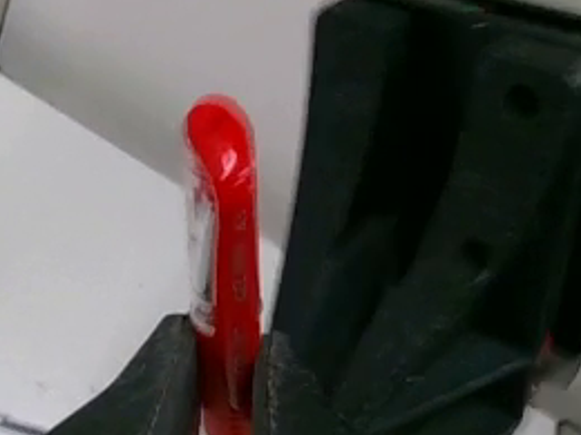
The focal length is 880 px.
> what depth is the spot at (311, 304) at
Roughly 7.7 inches.
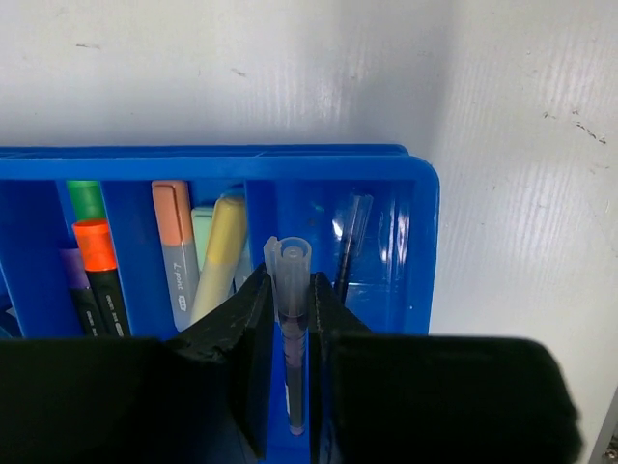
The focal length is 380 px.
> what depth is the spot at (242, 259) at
Roughly 9.7 inches.
